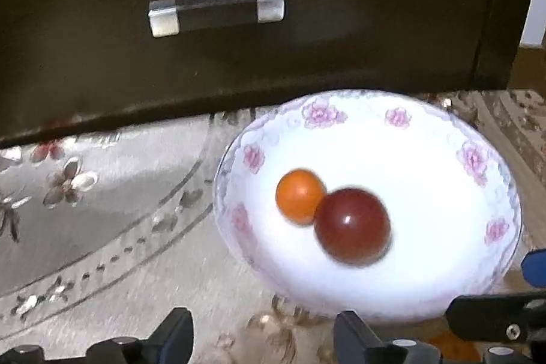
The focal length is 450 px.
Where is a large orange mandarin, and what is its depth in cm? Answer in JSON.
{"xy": [301, 190], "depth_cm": 24.1}
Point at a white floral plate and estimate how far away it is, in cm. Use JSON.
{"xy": [444, 187], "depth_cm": 27.0}
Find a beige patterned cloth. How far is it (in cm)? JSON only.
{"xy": [68, 244], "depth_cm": 26.3}
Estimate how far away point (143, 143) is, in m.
0.315
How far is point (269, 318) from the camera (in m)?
0.229
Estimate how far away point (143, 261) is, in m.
0.254
